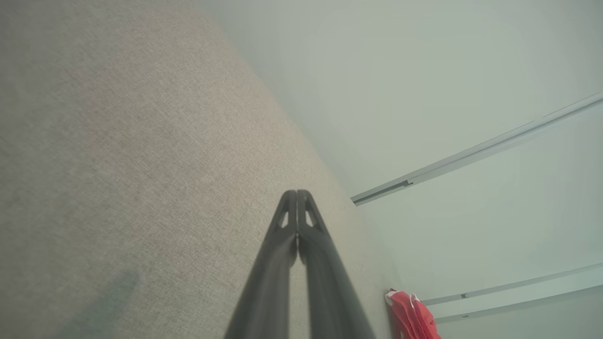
Q: please estimate depth for the surface at (300, 290)
1) 20 in
2) 38 in
3) 10 in
A: 3
Q: please estimate depth for the surface at (382, 203)
1) 101 in
2) 63 in
3) 39 in
A: 3
Q: please estimate depth for the surface at (474, 44)
1) 7 in
2) 13 in
3) 24 in
4) 3 in
A: 3
Q: please estimate depth for the surface at (543, 123)
1) 80 in
2) 40 in
3) 56 in
4) 28 in
A: 4
Q: please estimate depth for the surface at (212, 114)
1) 6 in
2) 10 in
A: 2
Q: please estimate depth for the surface at (216, 106)
1) 11 in
2) 18 in
3) 4 in
4) 6 in
A: 1
Q: Check whether the distance from the camera to the surface at (390, 125) is below 20 in.
1) Yes
2) No
A: 2
Q: Report the point-to-point distance between the surface at (216, 106) and the surface at (543, 123).
1) 74 in
2) 39 in
3) 21 in
A: 2
